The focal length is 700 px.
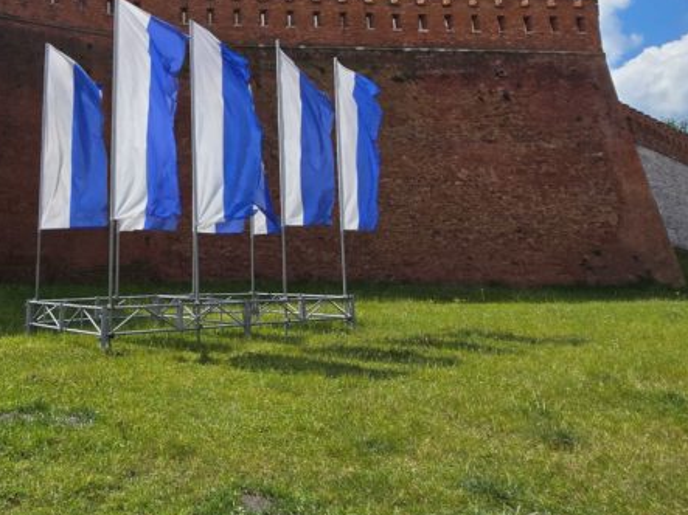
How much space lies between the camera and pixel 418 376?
343 inches

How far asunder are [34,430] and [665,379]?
22.0 ft

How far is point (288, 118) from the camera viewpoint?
13.0 meters

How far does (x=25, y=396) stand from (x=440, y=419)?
382 cm

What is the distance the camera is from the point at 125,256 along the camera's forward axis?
18.0 m

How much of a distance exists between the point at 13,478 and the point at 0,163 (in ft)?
45.1

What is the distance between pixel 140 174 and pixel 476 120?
14730mm

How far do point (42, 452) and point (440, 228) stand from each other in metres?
17.3

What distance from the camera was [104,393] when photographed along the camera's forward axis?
7.02 metres

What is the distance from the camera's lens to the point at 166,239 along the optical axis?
18.7 m

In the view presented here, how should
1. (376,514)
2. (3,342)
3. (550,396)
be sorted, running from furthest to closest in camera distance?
(3,342), (550,396), (376,514)

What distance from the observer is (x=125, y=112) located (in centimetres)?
1000

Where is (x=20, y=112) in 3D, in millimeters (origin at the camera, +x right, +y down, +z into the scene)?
(-8389, -3706, 16646)

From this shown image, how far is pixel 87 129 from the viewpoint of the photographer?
1059 centimetres

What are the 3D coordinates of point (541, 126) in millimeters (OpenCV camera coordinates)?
(5754, -4179, 23166)

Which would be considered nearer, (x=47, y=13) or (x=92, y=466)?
(x=92, y=466)

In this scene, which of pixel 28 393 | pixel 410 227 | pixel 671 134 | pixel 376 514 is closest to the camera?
pixel 376 514

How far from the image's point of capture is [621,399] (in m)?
7.95

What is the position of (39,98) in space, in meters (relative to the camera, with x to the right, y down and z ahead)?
(-8.11, -4.19, 17.14)

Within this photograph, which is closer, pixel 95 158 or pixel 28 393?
pixel 28 393

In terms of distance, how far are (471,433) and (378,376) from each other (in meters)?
2.32

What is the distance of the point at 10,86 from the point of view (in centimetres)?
1650

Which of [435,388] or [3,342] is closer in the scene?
[435,388]
